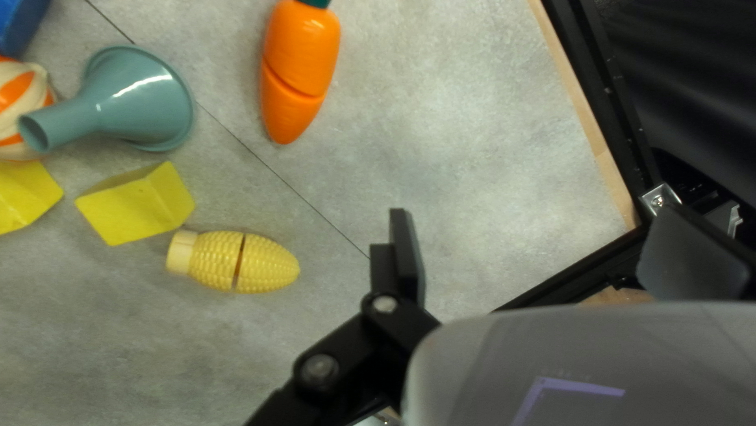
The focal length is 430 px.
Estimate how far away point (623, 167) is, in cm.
28.8
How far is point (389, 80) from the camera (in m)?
0.231
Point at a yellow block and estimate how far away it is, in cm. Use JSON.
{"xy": [138, 204], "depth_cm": 21.7}
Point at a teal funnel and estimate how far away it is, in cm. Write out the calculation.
Pixel: (132, 105)
Edges: (105, 48), (106, 134)
Span in the image = sqrt((106 - 105)^2 + (134 - 48)^2) = 86 px
Real span ≈ 4.2 cm
Distance from the camera = focal length * real span / span in the image = 430 * 4.2 / 86 = 21.0 cm
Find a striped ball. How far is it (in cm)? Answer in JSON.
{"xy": [27, 95], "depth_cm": 17.9}
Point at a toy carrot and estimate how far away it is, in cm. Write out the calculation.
Pixel: (300, 51)
Edges: (261, 66), (332, 75)
Span in the image = sqrt((332 - 261)^2 + (75 - 66)^2) = 72 px
Real span ≈ 3.2 cm
Distance from the camera = focal length * real span / span in the image = 430 * 3.2 / 72 = 19.1 cm
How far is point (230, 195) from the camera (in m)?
0.259
